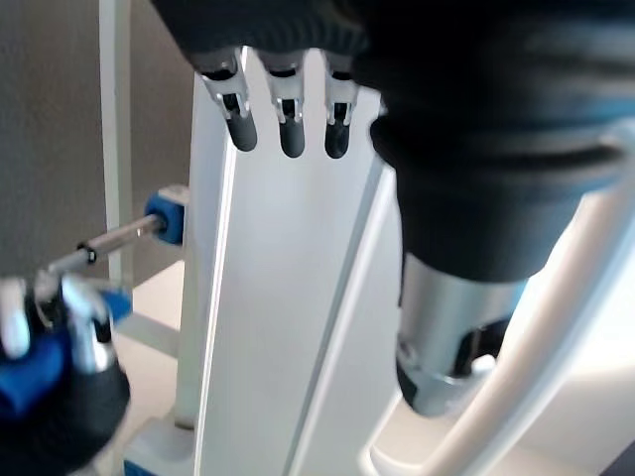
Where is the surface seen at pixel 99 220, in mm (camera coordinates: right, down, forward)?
(-411, -65, 568)

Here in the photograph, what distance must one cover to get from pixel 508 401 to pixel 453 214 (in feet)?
0.722

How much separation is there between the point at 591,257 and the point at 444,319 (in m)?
0.164

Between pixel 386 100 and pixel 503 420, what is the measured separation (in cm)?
24.8

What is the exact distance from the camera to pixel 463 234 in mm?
62

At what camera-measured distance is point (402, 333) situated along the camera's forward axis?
90 millimetres

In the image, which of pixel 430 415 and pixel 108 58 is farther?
pixel 108 58

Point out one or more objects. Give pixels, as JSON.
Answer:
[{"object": "crank rod", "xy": [118, 238]}]

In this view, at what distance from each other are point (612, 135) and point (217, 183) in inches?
11.56

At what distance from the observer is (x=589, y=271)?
0.181 m

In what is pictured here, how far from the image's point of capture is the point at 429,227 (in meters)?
0.066

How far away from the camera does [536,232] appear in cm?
5.9

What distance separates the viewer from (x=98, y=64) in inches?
19.26

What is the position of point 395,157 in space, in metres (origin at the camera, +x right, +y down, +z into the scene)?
(0.015, -0.020, 0.064)

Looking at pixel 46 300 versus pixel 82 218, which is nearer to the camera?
pixel 46 300

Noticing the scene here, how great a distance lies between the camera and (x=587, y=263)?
0.181m

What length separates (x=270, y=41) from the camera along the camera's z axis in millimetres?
68

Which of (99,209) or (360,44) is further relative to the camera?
(99,209)
